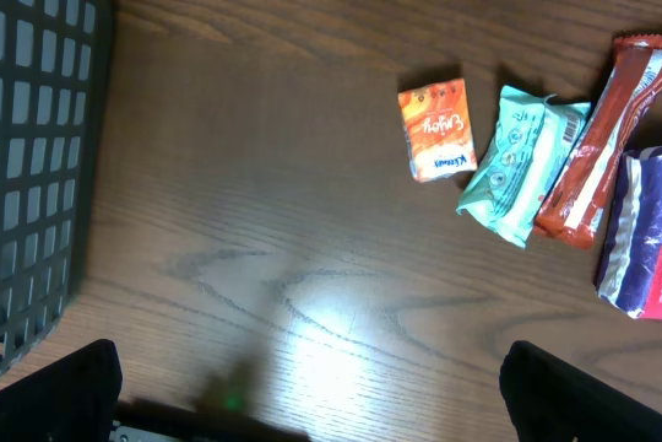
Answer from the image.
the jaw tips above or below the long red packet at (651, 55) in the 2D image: Below
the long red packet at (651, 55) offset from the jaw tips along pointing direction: 0.25 m
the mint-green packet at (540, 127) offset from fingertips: Right 0.18 m, then up 0.00 m, then forward 0.23 m
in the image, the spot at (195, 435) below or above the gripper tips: Below
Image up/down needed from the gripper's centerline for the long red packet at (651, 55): Up
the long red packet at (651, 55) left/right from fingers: Right 0.26 m
